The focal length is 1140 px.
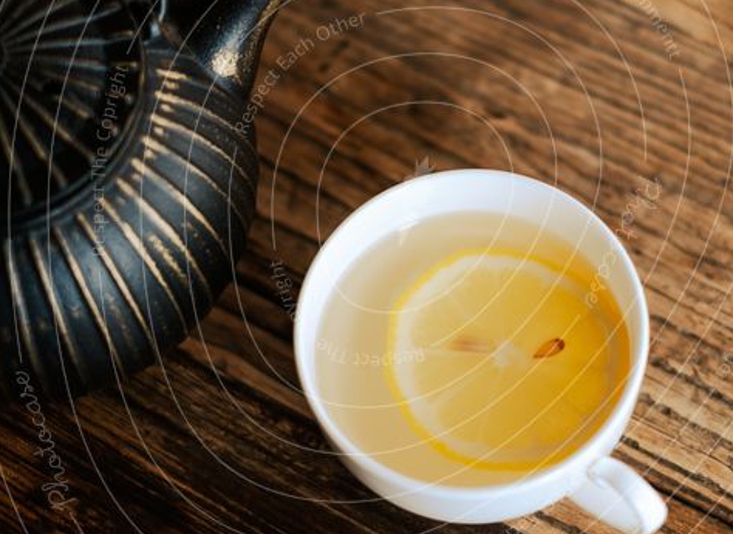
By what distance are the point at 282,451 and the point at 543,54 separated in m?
0.23

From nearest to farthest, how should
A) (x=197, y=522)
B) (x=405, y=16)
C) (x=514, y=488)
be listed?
(x=514, y=488) < (x=197, y=522) < (x=405, y=16)

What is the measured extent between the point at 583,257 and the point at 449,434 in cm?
8

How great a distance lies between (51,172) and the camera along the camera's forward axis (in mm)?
392

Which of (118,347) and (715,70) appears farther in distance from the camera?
(715,70)

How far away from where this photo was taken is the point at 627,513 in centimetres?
41

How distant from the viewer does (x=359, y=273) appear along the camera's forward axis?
0.45m

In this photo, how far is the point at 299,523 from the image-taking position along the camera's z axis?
47 cm

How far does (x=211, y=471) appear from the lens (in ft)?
1.59

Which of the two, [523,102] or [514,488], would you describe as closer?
[514,488]

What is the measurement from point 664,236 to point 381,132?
0.14 metres

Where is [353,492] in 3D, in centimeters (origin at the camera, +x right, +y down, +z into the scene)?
(-1, 9, 48)

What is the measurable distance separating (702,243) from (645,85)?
3.4 inches

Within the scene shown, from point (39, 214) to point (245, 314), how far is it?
0.45 ft

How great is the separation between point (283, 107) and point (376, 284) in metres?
0.13

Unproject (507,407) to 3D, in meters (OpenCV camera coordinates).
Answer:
(0.05, 0.05, 0.43)

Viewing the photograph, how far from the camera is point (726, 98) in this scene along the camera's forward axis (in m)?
0.54

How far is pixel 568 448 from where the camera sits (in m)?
0.41

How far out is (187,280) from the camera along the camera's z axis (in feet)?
1.45

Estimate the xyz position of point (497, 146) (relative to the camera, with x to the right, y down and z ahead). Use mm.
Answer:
(62, -57, 534)

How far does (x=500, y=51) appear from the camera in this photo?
0.56m

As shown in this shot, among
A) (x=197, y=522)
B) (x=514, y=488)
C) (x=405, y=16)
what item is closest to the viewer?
(x=514, y=488)
